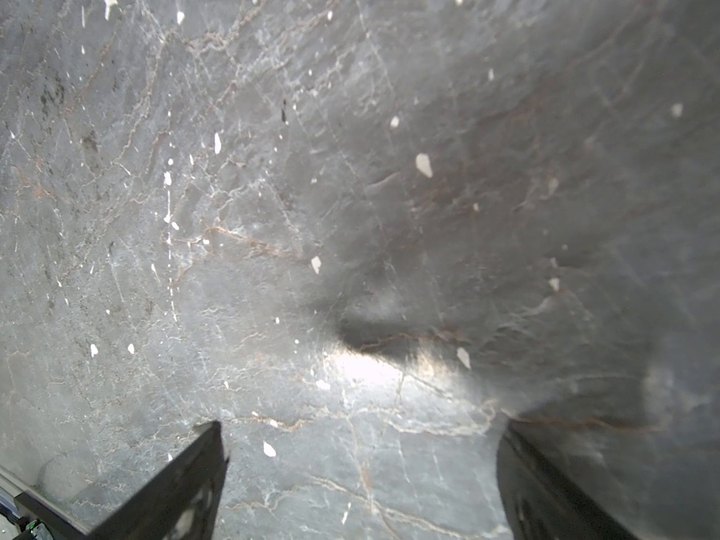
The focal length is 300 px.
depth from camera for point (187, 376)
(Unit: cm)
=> 16.9
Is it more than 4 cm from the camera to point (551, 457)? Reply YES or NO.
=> YES
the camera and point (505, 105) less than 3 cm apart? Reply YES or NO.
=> NO
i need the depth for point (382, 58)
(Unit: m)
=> 0.087
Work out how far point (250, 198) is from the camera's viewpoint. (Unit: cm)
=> 12.0
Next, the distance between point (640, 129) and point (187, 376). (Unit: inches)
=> 8.1
